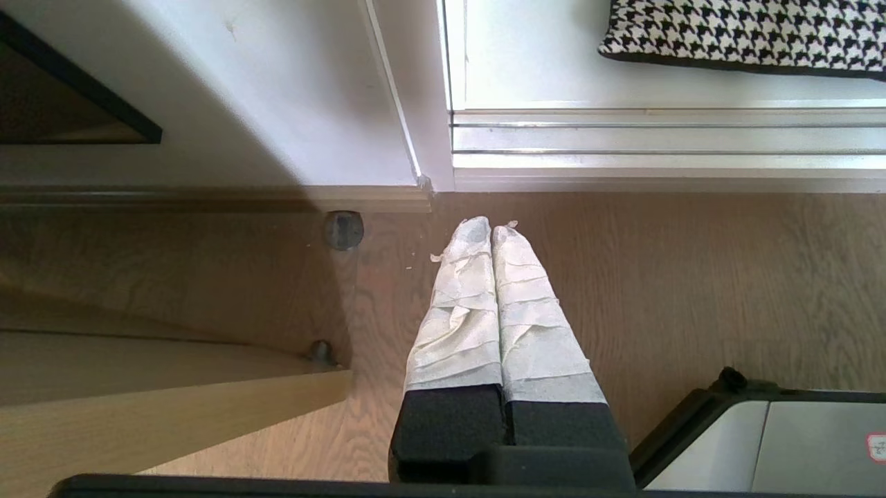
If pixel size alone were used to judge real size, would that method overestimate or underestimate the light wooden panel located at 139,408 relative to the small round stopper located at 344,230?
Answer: overestimate
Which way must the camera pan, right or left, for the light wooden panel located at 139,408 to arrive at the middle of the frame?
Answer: left
